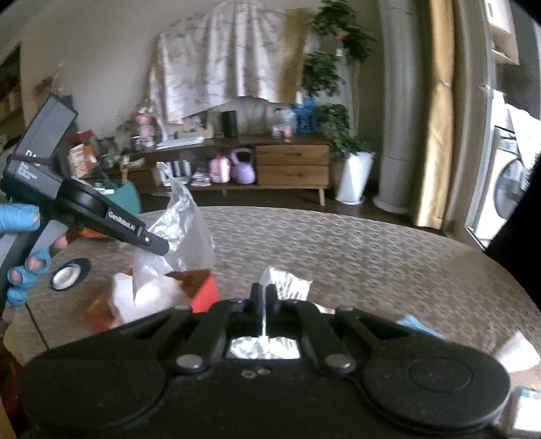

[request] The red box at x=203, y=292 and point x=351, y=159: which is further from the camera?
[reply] Point x=351, y=159
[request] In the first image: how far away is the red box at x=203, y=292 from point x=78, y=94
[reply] 9.2 feet
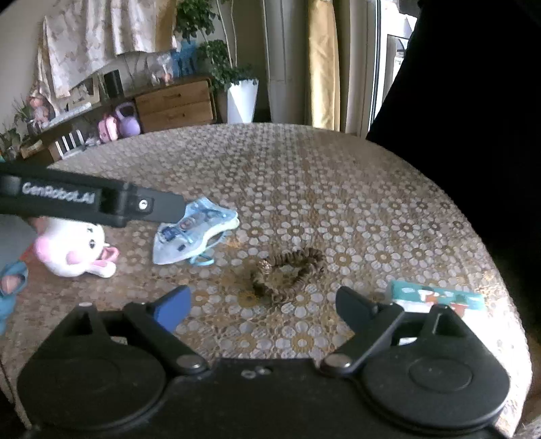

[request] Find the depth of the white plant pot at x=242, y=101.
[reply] 5.0 feet
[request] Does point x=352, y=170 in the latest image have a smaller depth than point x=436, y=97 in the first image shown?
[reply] Yep
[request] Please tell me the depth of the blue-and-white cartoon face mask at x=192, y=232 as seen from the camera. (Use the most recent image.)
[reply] 0.9 feet
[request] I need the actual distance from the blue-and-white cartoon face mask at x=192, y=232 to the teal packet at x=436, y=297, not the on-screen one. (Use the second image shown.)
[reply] 0.9 feet
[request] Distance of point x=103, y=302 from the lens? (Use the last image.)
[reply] 0.8 feet
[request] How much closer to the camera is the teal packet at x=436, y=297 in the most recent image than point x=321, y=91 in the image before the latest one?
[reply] 4.6 feet
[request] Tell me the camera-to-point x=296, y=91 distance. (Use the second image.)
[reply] 4.8 feet
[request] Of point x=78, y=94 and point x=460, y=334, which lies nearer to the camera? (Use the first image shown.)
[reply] Point x=460, y=334
